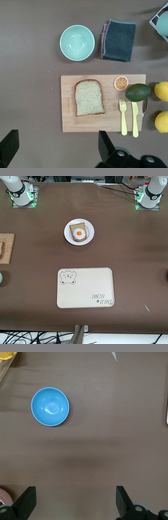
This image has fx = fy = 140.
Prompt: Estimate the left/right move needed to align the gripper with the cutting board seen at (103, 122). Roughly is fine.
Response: 16 centimetres to the right

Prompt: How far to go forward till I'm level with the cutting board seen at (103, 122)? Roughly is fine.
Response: roughly 38 centimetres

